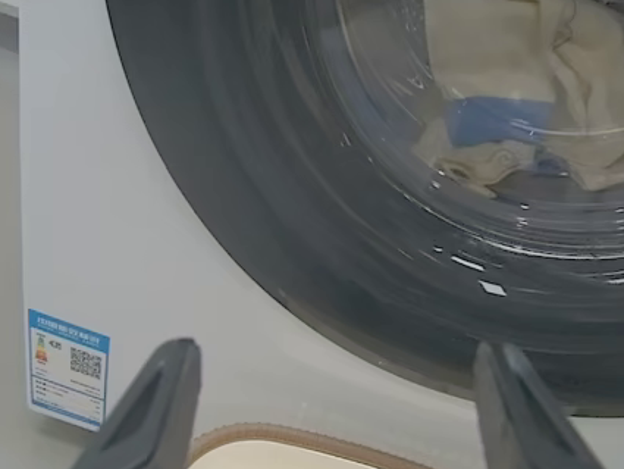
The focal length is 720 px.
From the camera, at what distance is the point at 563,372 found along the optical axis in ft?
1.331

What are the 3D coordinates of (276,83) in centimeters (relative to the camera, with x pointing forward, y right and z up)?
(39.6, -1.9, 8.1)

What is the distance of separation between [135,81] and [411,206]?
16.9 cm

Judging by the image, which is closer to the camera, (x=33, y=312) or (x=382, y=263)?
(x=382, y=263)

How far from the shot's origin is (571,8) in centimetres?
43.5

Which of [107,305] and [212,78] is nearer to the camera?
[212,78]

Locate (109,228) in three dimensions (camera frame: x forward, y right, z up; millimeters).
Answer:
(483, -134, 3)

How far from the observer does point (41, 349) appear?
559 millimetres

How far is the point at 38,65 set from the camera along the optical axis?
0.435 metres

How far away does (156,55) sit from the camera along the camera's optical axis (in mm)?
386

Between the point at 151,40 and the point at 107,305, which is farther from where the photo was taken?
the point at 107,305

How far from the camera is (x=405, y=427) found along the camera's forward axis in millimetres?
504

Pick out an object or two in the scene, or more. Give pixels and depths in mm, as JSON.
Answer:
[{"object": "blue label sticker", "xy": [68, 369], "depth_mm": 562}, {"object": "washing machine door", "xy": [218, 113], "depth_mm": 395}, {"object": "white washing machine", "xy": [87, 230], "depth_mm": 489}]

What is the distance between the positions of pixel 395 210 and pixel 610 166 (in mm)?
157

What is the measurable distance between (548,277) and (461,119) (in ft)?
0.407

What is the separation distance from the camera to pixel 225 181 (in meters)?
0.408

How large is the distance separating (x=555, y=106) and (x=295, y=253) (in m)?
0.194

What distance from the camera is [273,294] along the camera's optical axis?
434mm
